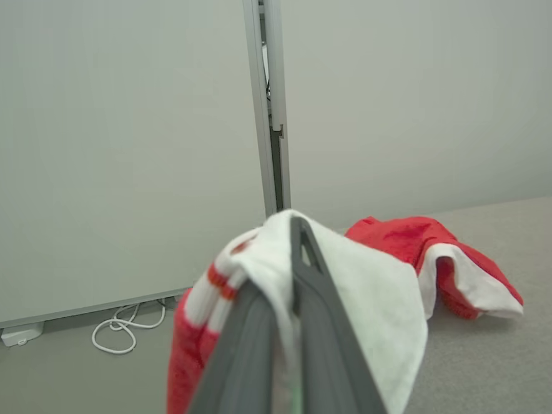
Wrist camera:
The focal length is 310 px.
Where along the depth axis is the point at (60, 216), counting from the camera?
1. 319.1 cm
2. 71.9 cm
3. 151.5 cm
2. 71.9 cm
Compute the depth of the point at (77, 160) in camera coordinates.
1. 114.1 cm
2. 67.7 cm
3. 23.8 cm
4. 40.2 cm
2. 67.7 cm
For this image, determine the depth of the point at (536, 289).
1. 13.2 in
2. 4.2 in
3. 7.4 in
1. 13.2 in
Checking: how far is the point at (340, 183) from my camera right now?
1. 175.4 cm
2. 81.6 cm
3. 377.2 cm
2. 81.6 cm
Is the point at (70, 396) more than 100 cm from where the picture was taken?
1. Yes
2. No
2. No
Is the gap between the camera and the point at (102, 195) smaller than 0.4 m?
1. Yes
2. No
2. No
